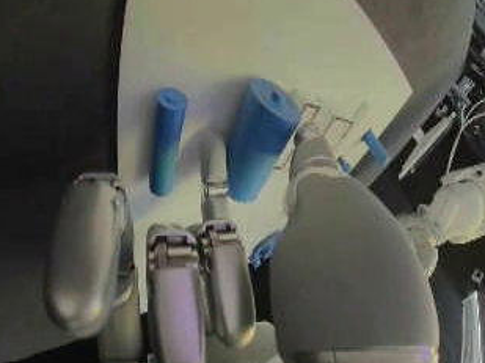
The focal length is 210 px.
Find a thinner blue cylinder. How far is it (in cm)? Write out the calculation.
Pixel: (167, 139)
Edge pixels: (161, 196), (172, 88)
Apparent size = √((172 − 161)² + (196 − 88)²) = 109 px
Actual size ≈ 4.9 cm
Distance = focal length × actual size / apparent size = 210 × 4.9 / 109 = 9.4 cm
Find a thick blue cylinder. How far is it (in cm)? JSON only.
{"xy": [261, 135], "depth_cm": 11.1}
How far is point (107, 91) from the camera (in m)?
0.077
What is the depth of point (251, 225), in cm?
27.4
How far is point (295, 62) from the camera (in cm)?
12.1
